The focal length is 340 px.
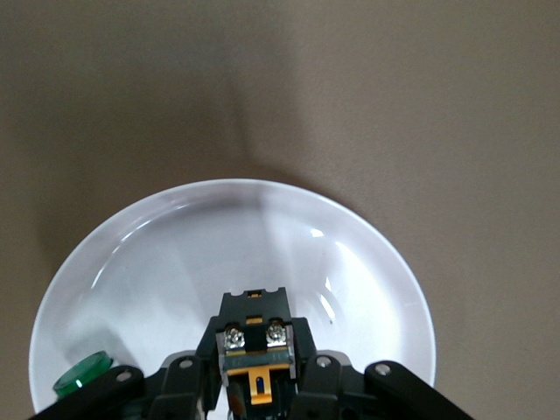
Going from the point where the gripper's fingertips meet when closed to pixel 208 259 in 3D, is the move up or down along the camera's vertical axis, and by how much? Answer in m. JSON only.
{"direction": "up", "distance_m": 0.037}

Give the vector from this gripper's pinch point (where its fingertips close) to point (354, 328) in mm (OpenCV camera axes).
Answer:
(47, -1, 6)

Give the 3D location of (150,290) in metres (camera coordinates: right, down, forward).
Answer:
(-0.062, 0.038, 0.159)

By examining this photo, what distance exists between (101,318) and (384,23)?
0.618 ft

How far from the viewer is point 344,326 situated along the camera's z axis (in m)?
0.169

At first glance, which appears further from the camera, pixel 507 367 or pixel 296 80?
pixel 507 367

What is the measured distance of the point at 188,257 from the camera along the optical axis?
0.517ft

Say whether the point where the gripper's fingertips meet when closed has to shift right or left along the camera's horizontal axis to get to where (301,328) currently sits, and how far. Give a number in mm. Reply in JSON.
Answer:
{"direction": "right", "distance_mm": 19}

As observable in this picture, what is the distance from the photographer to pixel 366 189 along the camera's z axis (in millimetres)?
163

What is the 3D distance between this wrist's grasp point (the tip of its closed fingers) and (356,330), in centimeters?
4.9

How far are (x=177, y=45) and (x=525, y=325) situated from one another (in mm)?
227

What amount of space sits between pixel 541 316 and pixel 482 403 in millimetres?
59

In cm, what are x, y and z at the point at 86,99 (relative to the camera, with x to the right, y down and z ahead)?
(-8.6, -4.9, 14.7)

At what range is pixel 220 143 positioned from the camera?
0.507 ft

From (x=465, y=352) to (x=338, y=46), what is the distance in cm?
17.1

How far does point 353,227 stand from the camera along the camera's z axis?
0.151 metres

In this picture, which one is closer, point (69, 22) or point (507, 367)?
point (69, 22)

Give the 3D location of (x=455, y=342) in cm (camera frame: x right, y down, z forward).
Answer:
(9.4, 7.1, 18.2)

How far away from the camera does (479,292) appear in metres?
0.177

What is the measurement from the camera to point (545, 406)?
19.3 cm

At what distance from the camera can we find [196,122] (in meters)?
0.152

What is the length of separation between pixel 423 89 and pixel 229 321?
0.134m

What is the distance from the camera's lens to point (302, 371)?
11.6 cm

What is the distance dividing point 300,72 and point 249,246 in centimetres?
8.3
